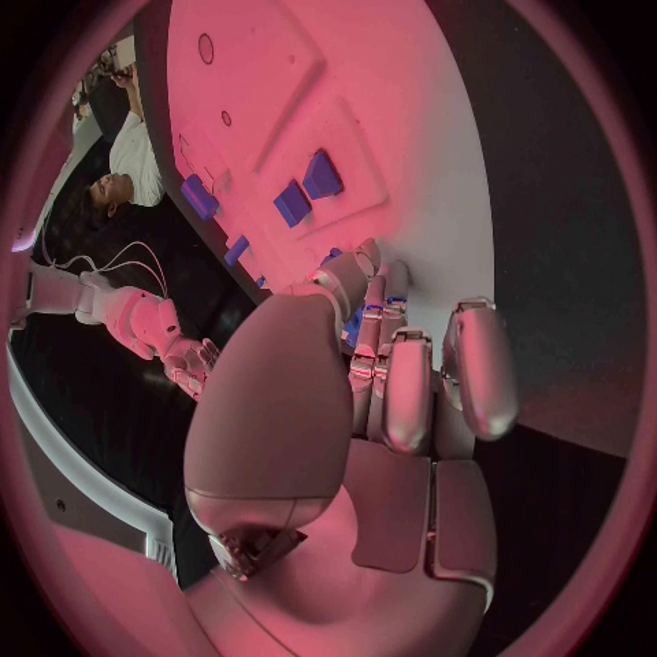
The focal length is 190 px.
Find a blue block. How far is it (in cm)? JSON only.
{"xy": [320, 181], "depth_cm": 8.8}
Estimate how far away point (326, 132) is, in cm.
7.7
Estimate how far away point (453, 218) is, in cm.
7.8
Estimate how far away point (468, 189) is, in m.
0.06
